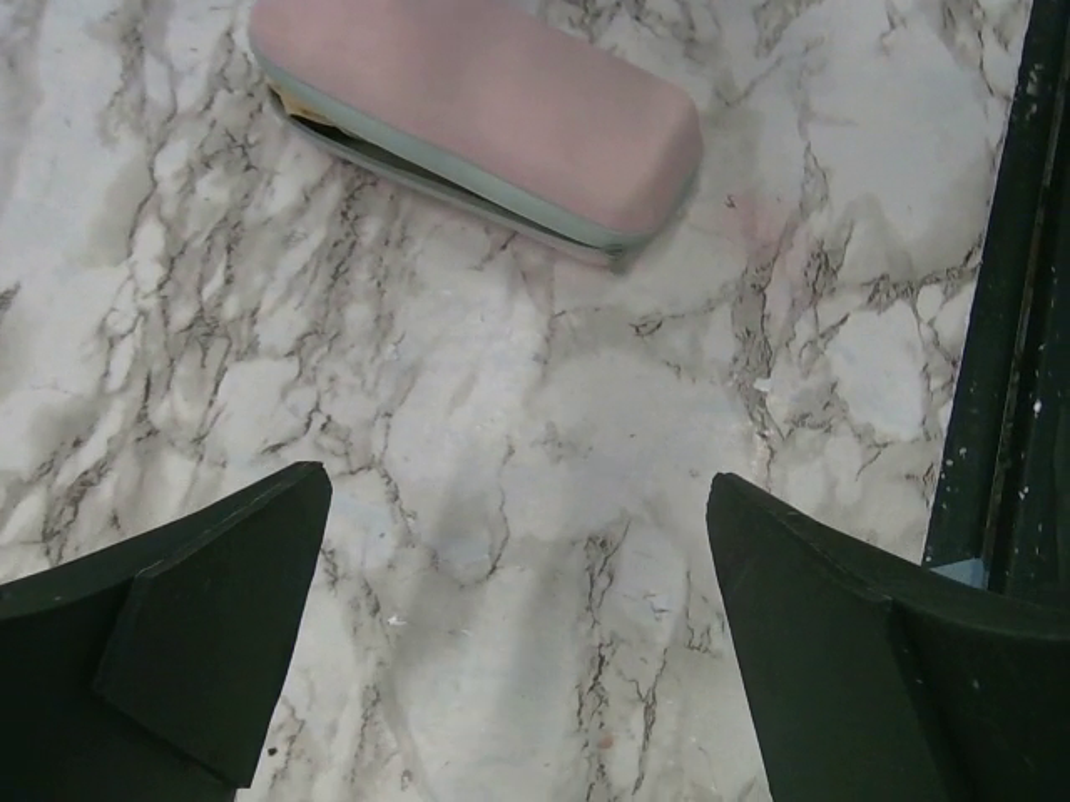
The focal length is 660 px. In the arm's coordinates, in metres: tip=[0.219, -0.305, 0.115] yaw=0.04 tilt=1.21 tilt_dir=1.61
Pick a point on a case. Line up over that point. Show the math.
Case: pixel (485, 117)
Going straight down, the gripper lands at: (529, 546)
Offset right in the image ≈ -0.013 m
Offset up in the image ≈ 0.143 m
Image right, in the arm's axes = (cos(yaw), sin(yaw)) = (cos(0.04), sin(0.04)) = (0.999, 0.040)
Image up, in the arm's axes = (-sin(yaw), cos(yaw)) = (-0.040, 0.999)
Move = offset right × image right + offset up × image up = -0.013 × (0.999, 0.040) + 0.143 × (-0.040, 0.999) = (-0.019, 0.142) m
New position = tip + move = (0.219, -0.305) + (-0.019, 0.142) = (0.200, -0.163) m
Length of the move = √((-0.019)² + 0.142²) = 0.143 m
Lined up to begin with (within 0.02 m)? 0.143 ≥ 0.02, so no
